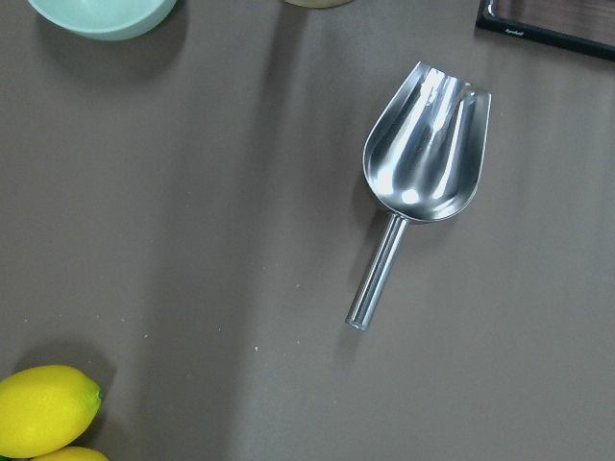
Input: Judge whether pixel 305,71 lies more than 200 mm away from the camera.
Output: Yes.
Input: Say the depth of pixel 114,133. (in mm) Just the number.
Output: 399
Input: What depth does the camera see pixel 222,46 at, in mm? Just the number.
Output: 404
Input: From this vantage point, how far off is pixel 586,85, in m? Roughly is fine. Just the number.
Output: 0.40
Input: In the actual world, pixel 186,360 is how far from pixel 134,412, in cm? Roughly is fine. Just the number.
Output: 6
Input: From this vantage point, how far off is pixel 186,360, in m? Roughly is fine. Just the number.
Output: 0.39
